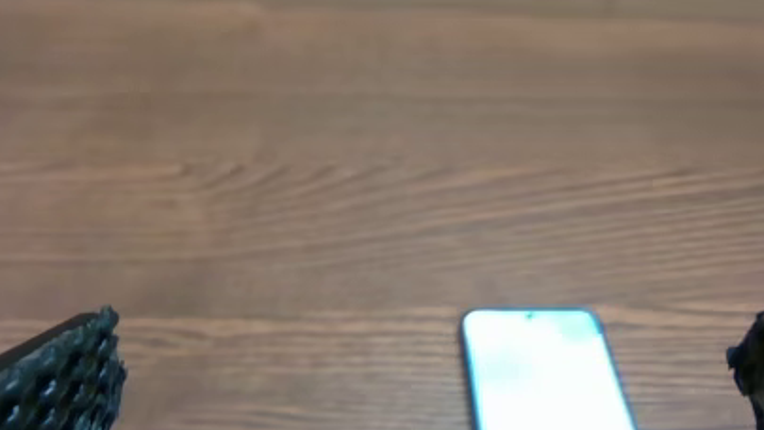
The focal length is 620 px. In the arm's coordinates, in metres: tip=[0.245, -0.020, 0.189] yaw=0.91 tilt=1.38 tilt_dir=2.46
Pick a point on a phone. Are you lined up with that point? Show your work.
Phone: pixel (551, 406)
Where the gripper would land if lowered straight down: below the image
Offset right in the image ≈ 0.087 m
Offset up in the image ≈ 0.098 m
Image right, in the arm's axes = (cos(yaw), sin(yaw)) = (cos(0.91), sin(0.91)) = (0.614, 0.790)
Image up, in the arm's axes = (-sin(yaw), cos(yaw)) = (-0.790, 0.614)
Move = offset right * image right + offset up * image up = 0.087 * (0.614, 0.790) + 0.098 * (-0.790, 0.614) = (-0.024, 0.129) m
New position = tip + move = (0.245, -0.020) + (-0.024, 0.129) = (0.221, 0.109) m
Length of the move = sqrt((-0.024)^2 + 0.129^2) = 0.131 m
Lined up (within 0.02 m)? 0.131 >= 0.02, so no
